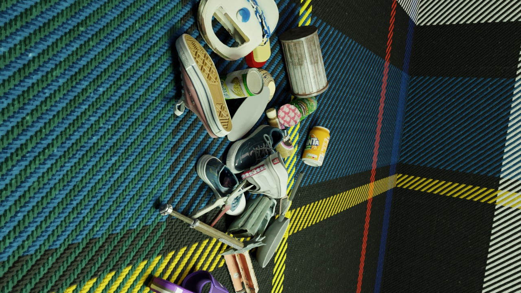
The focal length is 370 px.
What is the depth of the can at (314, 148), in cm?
142.3
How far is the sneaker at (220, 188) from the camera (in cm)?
99.8
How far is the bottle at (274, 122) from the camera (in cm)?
119.7
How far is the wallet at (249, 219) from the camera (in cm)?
108.4
